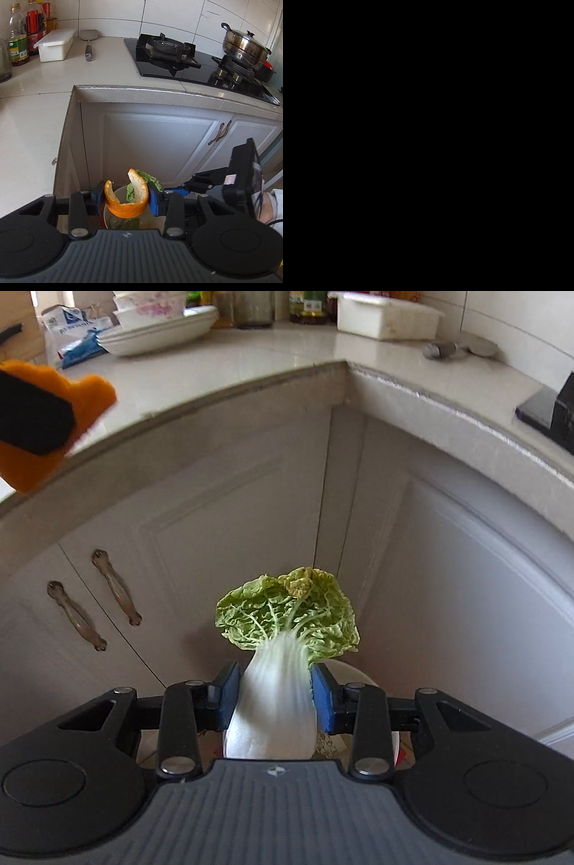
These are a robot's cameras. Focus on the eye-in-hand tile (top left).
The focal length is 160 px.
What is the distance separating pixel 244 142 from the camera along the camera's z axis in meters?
0.82

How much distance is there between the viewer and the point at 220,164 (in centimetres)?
95.7

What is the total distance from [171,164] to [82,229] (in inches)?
30.62

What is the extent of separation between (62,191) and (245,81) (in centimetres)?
85.1

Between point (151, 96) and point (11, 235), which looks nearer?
point (11, 235)

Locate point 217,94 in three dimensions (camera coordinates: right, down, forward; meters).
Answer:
(0.250, -0.152, 0.473)

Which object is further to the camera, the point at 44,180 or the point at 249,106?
the point at 249,106

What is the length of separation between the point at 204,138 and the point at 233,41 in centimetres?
53.2

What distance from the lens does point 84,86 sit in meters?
0.36

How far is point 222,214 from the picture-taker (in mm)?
77

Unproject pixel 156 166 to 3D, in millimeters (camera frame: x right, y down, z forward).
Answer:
(75, 125, 811)

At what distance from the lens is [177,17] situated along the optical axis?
2.239 ft

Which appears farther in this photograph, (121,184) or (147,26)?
(121,184)

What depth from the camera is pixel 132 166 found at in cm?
78.0

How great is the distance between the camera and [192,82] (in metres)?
0.48

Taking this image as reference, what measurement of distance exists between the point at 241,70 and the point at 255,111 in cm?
27.1

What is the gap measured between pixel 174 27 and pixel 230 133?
2.084 ft

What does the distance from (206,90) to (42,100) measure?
454 mm

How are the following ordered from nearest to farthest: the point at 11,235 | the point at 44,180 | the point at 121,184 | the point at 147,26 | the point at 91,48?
the point at 11,235
the point at 44,180
the point at 91,48
the point at 147,26
the point at 121,184

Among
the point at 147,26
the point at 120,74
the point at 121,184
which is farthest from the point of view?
the point at 121,184

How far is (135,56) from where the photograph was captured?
52.0cm

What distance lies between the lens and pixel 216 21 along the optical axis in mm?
702

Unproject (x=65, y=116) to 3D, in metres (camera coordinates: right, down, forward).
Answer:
(-0.143, -0.049, 0.280)
